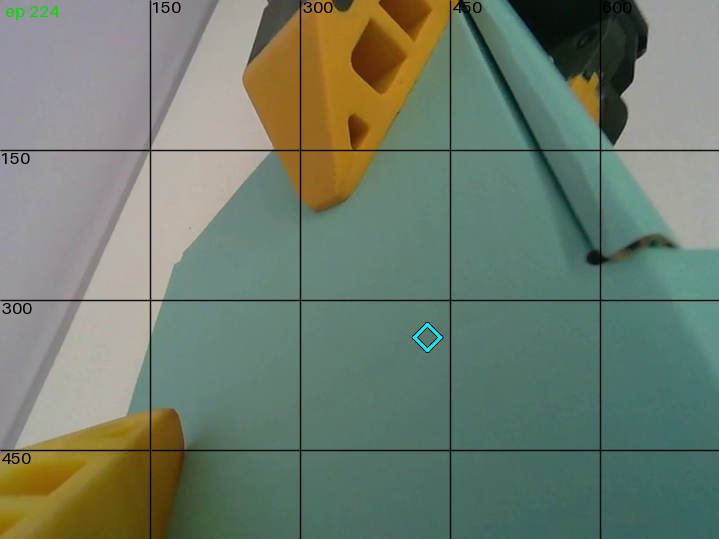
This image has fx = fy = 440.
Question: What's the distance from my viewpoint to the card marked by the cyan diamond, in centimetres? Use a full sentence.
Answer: The card marked by the cyan diamond is at a depth of 6 centimeters.

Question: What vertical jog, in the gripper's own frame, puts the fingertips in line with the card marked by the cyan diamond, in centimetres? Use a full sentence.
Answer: In the wrist camera image, the vertical offset of the card marked by the cyan diamond from the gripper's pointing line is 3 centimeters up.

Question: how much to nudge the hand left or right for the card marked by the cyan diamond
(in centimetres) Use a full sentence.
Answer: The lateral offset of the card marked by the cyan diamond from the gripper fingertips is 1 centimeter to the right.

